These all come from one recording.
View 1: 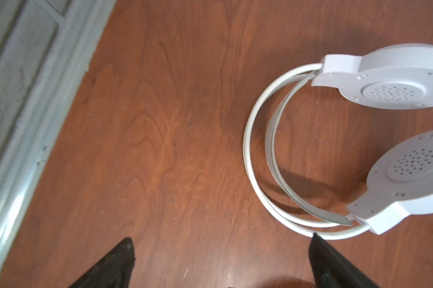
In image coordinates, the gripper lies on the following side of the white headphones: left.
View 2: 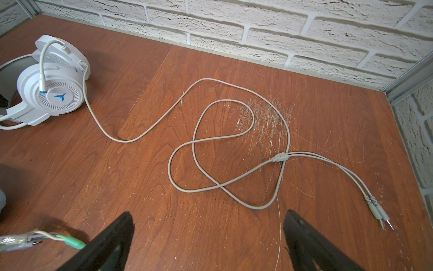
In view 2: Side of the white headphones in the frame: left.
